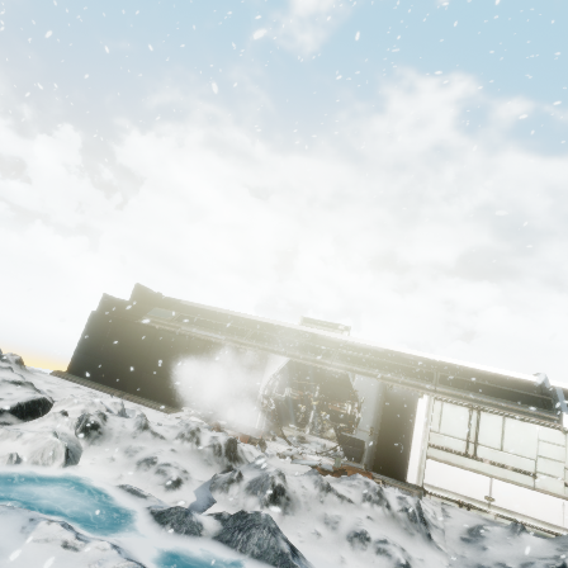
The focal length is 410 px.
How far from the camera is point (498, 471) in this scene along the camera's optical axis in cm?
1232

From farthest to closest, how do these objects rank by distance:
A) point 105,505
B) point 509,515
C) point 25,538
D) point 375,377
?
point 375,377 > point 509,515 > point 105,505 > point 25,538

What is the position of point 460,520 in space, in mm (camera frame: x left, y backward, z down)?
(-4699, -11306, 6261)

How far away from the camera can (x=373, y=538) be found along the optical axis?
339 inches

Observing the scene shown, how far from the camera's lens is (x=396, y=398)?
45.3 feet

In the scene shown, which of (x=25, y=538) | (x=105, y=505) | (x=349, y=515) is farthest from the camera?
(x=349, y=515)

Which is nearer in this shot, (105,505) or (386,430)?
(105,505)

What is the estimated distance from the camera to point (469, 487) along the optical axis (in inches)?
488

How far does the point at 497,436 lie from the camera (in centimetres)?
1258

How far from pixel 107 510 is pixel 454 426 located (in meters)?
9.93

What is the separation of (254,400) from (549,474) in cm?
908

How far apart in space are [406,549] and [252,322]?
37.2 ft

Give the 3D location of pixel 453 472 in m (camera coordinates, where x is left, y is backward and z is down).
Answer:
(-5.06, -12.62, 5.61)

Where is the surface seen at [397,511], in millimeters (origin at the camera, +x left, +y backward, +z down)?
(-2621, -9815, 5240)

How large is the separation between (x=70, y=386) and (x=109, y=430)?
5748mm

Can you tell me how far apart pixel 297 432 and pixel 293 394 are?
288 centimetres

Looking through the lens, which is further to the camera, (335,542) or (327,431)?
(327,431)

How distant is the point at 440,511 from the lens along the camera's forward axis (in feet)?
38.6

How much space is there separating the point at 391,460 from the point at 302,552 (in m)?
5.96

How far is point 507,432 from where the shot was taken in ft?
41.1

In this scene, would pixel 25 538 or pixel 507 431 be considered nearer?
pixel 25 538

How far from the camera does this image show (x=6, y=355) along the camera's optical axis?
49.1ft

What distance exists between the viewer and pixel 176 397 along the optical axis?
15758 millimetres
